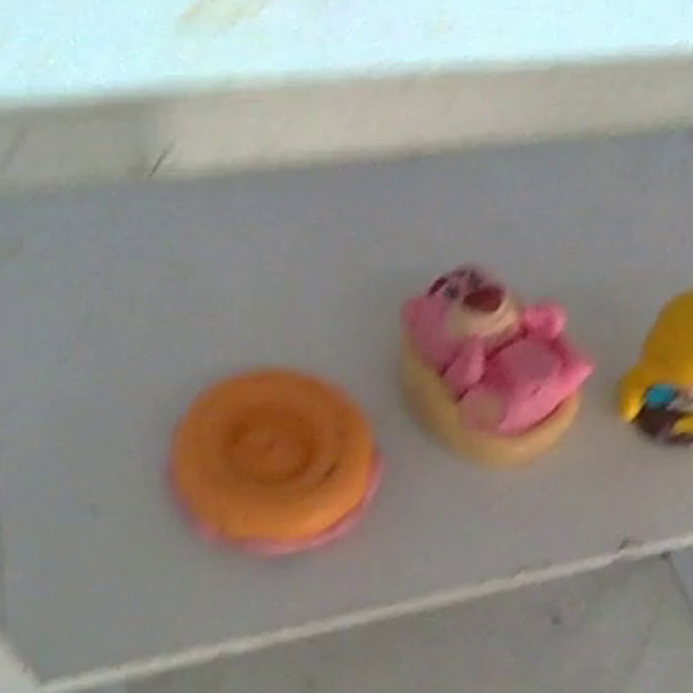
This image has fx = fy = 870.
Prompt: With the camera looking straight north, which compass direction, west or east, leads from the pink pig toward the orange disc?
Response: West.

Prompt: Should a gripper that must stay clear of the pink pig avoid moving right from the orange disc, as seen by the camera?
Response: Yes.

